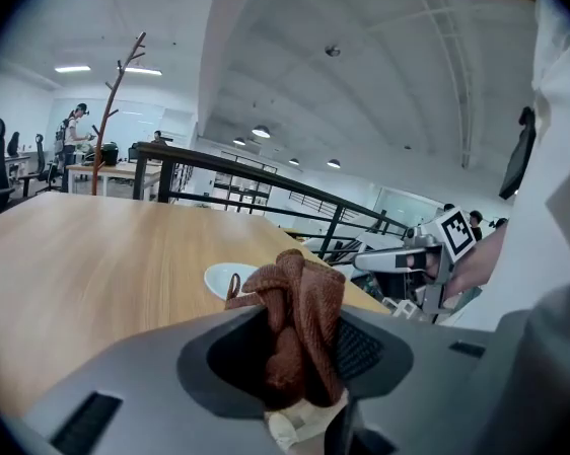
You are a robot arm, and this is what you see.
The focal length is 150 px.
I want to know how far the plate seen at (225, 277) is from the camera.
30 cm
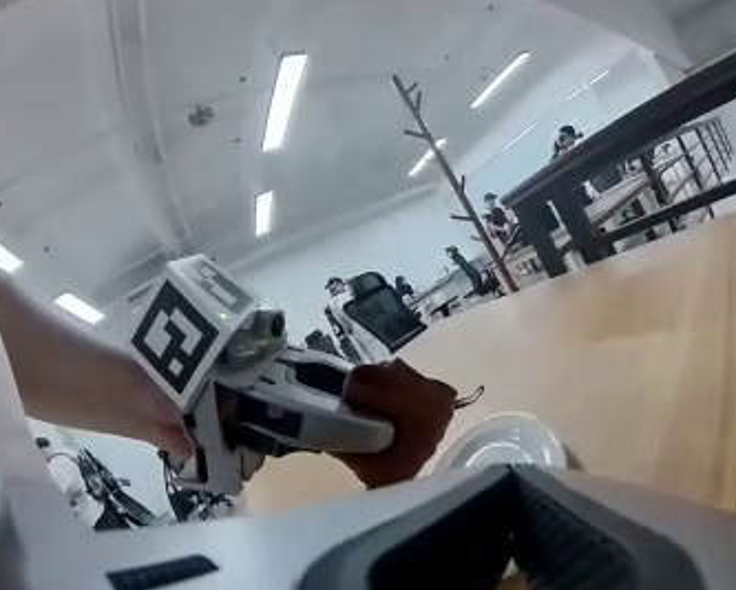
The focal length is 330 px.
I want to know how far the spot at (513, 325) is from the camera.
58 cm
